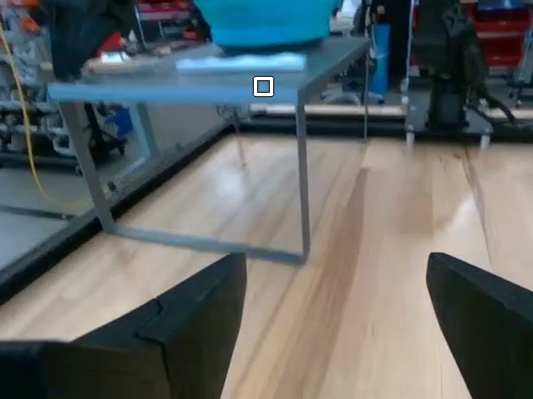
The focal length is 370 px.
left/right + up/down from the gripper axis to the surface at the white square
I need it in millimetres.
left: 41 mm, then up: 47 mm

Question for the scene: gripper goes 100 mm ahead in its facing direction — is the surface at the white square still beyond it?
yes

